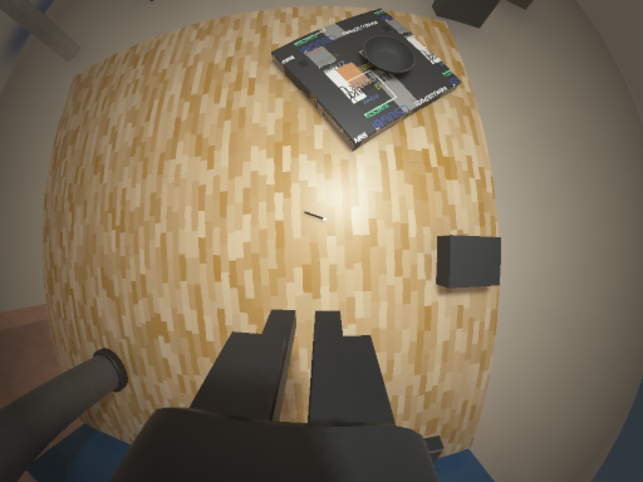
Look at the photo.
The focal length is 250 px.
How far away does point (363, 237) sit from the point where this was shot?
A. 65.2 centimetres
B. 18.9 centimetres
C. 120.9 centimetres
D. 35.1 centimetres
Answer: D
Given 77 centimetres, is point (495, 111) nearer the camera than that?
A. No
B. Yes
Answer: A
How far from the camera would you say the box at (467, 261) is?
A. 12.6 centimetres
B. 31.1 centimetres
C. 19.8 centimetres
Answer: B
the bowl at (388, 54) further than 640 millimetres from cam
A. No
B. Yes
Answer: A
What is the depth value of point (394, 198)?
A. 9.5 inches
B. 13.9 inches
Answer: B
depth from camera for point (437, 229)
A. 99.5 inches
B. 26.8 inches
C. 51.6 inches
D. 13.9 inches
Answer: D
